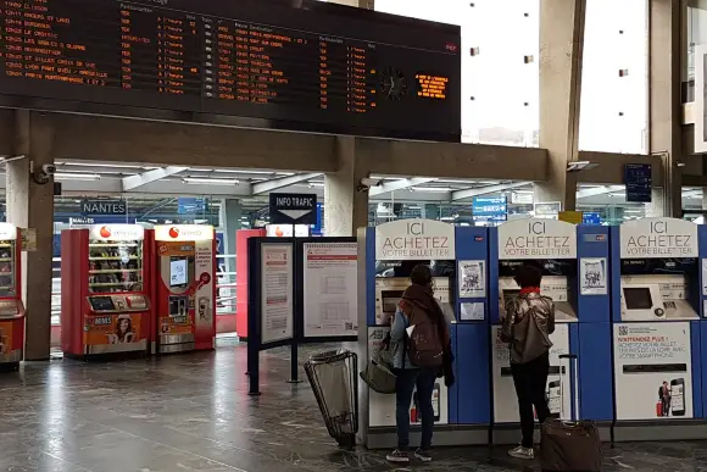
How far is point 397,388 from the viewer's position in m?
6.37

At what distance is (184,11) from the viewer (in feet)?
35.1

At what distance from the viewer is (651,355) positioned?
22.6 ft

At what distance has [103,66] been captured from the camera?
10.1m

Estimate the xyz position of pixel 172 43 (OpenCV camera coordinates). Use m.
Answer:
(-2.10, -2.23, 10.59)

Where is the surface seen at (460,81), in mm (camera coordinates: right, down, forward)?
(1520, -2205, 12891)

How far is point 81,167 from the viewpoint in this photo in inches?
564

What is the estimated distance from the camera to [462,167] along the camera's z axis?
15311mm

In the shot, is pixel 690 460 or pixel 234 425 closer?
pixel 690 460

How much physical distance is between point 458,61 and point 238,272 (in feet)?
17.0

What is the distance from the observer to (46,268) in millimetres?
11618

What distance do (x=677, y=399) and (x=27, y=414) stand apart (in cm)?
558

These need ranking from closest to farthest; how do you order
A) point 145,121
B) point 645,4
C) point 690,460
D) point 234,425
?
point 690,460 → point 234,425 → point 145,121 → point 645,4

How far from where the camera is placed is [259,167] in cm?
1313

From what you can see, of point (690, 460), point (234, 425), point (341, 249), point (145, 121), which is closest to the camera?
point (690, 460)

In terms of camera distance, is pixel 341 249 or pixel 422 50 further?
pixel 422 50

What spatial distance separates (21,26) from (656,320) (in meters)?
6.95

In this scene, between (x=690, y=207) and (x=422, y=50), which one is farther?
(x=690, y=207)

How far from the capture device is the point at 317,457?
21.3 feet

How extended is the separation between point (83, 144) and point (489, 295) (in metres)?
6.75

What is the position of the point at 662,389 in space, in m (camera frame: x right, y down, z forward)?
(2.34, 1.17, 6.87)

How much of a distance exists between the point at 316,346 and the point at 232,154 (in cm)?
298

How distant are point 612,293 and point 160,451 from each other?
3576 millimetres
